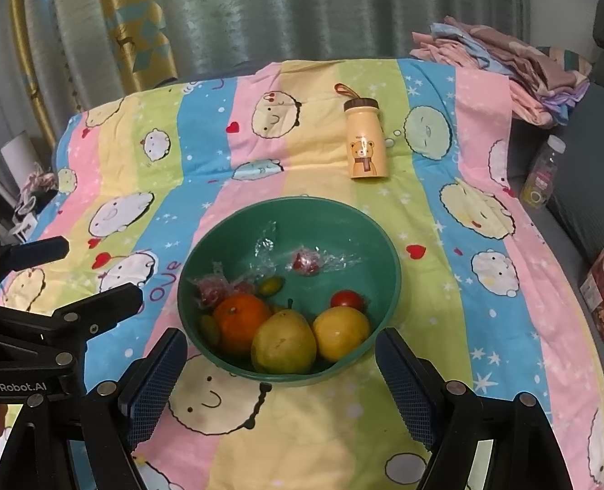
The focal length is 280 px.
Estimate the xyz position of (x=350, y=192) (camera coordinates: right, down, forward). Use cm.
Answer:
(8.0, -8.6, 45.1)

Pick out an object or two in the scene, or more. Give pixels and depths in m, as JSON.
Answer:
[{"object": "green bowl", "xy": [194, 272], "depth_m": 0.270}]

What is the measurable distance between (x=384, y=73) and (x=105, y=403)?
60.0 cm

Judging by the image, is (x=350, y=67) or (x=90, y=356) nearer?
(x=90, y=356)

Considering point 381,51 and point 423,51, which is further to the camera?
point 381,51

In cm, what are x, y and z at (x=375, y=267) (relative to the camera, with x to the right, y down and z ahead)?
(7.7, 2.3, 28.8)

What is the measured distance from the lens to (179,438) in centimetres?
19.9

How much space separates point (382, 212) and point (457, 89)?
31.8cm

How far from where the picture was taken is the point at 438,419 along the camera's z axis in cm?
6.4

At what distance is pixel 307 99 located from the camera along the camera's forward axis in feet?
1.584

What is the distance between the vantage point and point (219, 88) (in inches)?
19.83

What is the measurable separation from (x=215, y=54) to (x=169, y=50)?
19.5 cm

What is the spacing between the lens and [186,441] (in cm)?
19.7

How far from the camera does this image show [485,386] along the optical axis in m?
0.214

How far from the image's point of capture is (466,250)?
0.350 meters

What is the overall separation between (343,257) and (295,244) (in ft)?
0.199

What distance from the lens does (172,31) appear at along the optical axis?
0.689 meters

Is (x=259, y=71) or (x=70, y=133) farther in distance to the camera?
(x=70, y=133)
